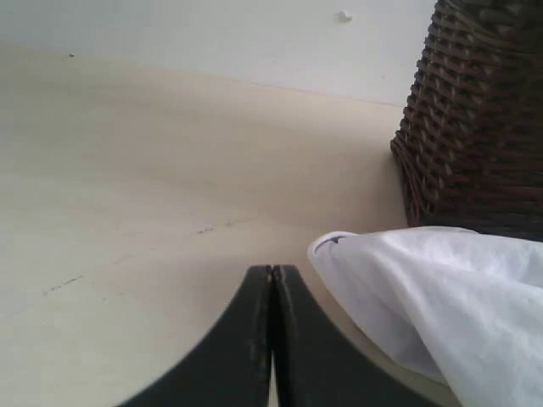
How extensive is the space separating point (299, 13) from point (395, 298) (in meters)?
0.47

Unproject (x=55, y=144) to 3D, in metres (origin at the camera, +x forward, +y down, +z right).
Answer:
(0.454, -0.043, -0.231)

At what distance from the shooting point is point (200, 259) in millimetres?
354

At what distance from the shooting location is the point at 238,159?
487mm

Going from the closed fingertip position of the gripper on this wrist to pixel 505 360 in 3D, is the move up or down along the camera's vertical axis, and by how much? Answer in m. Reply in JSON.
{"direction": "down", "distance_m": 0.060}

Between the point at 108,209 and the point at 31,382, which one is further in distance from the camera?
the point at 108,209

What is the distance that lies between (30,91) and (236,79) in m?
0.29

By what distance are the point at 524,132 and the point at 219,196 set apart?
271mm

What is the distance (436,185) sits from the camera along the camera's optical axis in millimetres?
390

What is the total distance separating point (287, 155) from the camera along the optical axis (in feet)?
1.68

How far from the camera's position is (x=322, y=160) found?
0.52m

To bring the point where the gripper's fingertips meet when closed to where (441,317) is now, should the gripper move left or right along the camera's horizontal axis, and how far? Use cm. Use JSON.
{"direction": "right", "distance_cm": 9.7}

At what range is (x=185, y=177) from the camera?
1.456 ft

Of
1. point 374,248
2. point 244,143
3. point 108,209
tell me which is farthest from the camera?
point 244,143

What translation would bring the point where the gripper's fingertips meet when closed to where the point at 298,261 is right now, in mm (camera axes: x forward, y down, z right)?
(251, 37, 24)

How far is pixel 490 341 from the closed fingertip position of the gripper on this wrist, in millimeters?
168

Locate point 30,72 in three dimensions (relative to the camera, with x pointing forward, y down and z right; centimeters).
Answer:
(57.8, -15.4, -32.7)

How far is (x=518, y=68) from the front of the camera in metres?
0.30

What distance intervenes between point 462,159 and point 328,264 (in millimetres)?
147

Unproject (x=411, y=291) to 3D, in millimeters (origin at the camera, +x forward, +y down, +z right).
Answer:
(254, 64, 85)

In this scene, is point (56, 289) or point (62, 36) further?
point (62, 36)

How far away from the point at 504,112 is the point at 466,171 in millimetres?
59

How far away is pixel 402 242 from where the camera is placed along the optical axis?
28.8cm

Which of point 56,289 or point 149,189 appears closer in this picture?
point 56,289

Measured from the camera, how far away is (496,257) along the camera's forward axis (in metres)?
0.30

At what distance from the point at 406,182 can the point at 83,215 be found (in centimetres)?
32.9

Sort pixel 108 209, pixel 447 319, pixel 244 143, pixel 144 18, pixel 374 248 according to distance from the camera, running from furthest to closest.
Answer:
pixel 144 18, pixel 244 143, pixel 108 209, pixel 374 248, pixel 447 319
